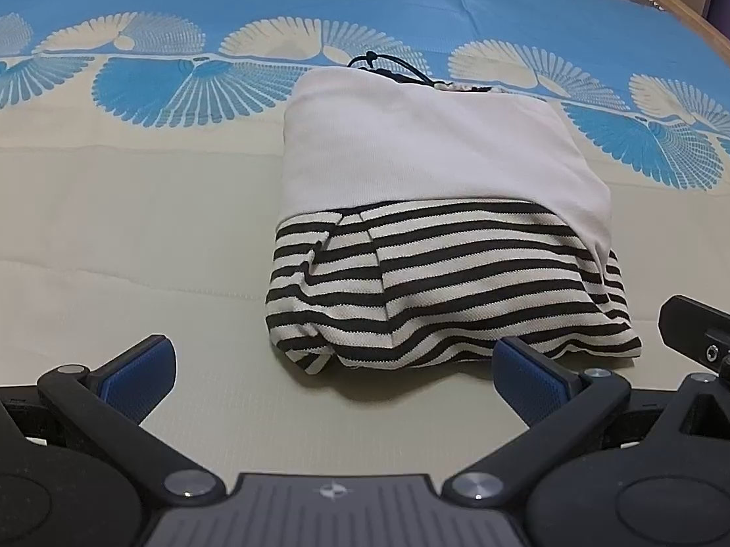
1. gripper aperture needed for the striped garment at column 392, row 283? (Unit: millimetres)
100mm
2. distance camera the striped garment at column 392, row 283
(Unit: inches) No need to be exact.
11in
